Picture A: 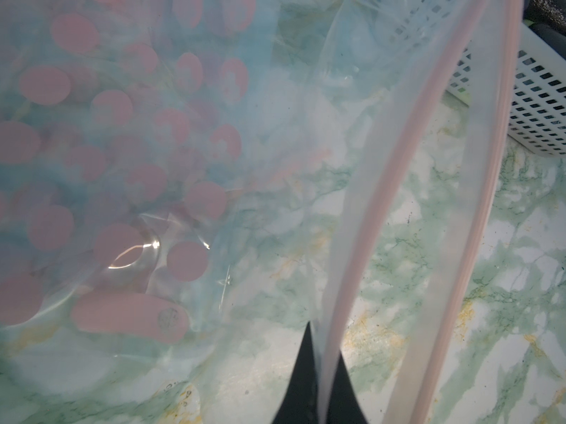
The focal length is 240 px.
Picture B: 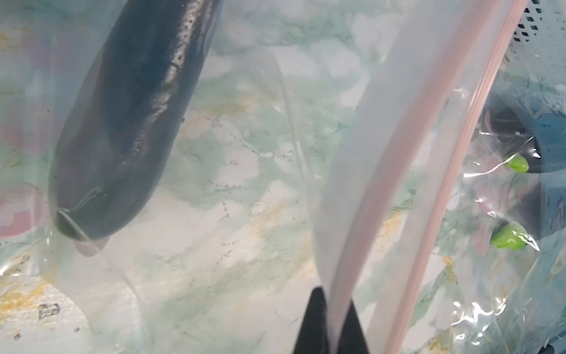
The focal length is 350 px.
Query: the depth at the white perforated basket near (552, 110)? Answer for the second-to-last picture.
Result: 199 mm
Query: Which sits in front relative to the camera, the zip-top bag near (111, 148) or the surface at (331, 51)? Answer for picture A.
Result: the zip-top bag near (111, 148)
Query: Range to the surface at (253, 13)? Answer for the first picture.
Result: 220 mm
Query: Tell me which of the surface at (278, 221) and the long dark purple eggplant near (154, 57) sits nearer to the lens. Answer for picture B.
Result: the long dark purple eggplant near (154, 57)
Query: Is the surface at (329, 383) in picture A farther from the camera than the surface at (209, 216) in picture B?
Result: no
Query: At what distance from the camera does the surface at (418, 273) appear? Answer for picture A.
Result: 227 mm
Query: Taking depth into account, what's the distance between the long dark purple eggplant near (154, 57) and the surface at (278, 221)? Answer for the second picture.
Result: 158 mm
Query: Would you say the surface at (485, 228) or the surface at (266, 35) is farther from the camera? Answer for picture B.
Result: the surface at (485, 228)
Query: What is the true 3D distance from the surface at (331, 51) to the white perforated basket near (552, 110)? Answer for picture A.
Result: 231 mm
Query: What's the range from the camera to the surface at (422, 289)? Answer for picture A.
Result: 226 mm
